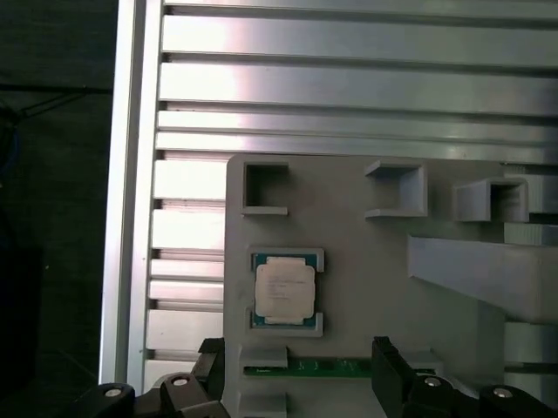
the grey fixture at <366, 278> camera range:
10.5 inches
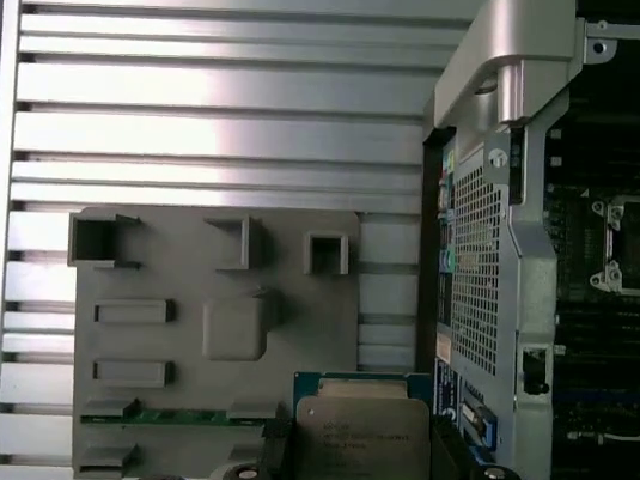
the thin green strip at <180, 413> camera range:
14.0 inches
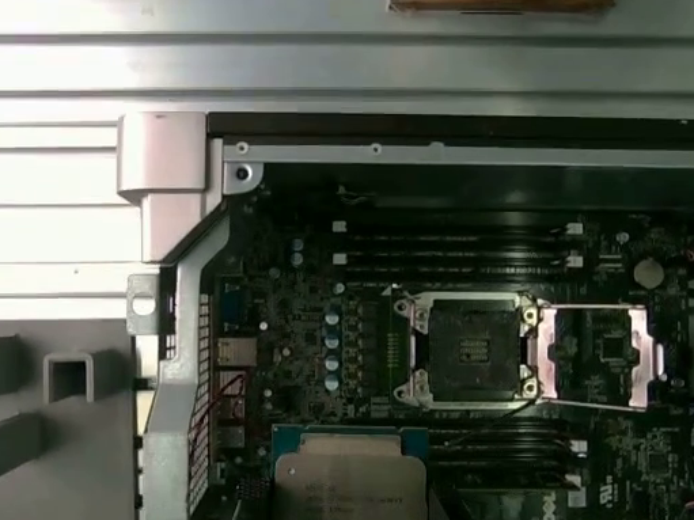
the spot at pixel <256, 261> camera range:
13.6 inches
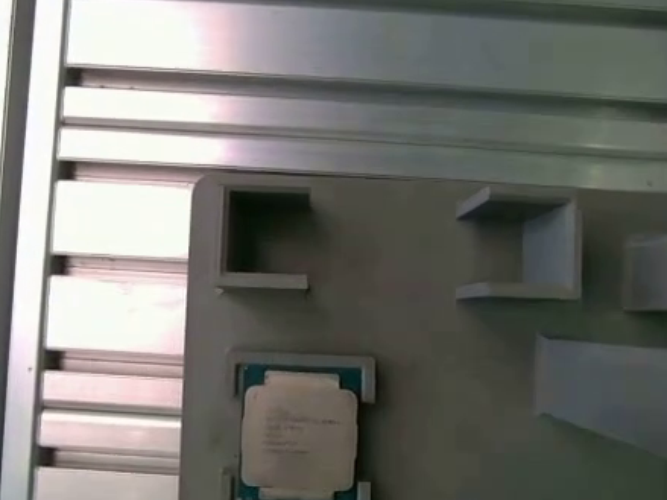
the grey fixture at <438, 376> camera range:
9.6 inches
